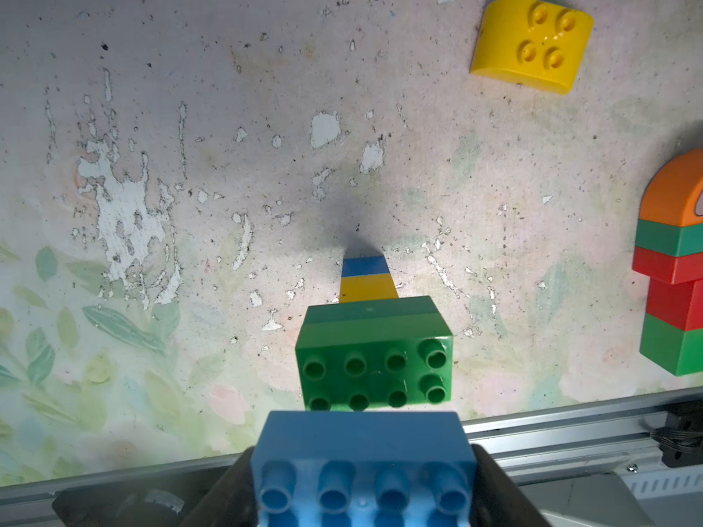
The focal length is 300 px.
### Which is nearer to the camera, would you say: the spot at pixel (x=669, y=282) or the spot at pixel (x=570, y=419)?
spot at pixel (x=669, y=282)

### how far away is the spot at pixel (x=657, y=103) from the camera in this shot
(Unit: centimeters) No need to be exact.
19

### I want the one farther from the camera, the spot at pixel (x=555, y=423) or the spot at pixel (x=387, y=50).
spot at pixel (x=555, y=423)

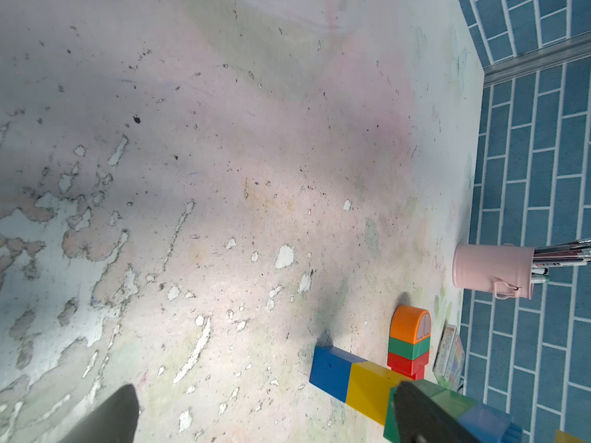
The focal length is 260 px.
### Which is nearer to the camera, would you say: the spot at pixel (x=14, y=335) or the spot at pixel (x=346, y=300)?
spot at pixel (x=14, y=335)

### how far away is the spot at pixel (x=435, y=177) from the camera in this shot
(Unit: centimeters) No need to be exact.
48

### I want the one farther from the camera, the spot at pixel (x=256, y=167) or the spot at pixel (x=352, y=428).
spot at pixel (x=352, y=428)

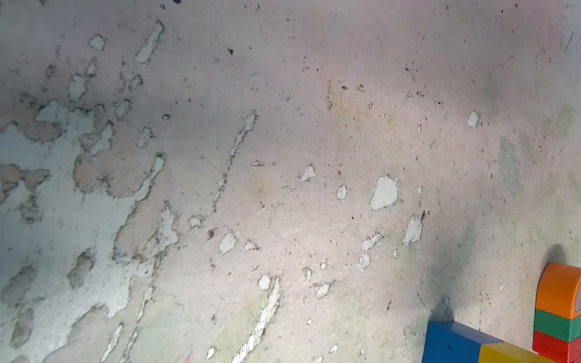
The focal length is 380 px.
### Which is nearer to the camera, would you say: the spot at pixel (x=346, y=50) or the spot at pixel (x=561, y=147)?
spot at pixel (x=346, y=50)

### how far away is the spot at pixel (x=313, y=326) from the camera in this shot
(Unit: centimeters) No need to be exact.
19

### I want the one farther from the camera, the spot at pixel (x=444, y=227) or the spot at pixel (x=515, y=284).
spot at pixel (x=515, y=284)

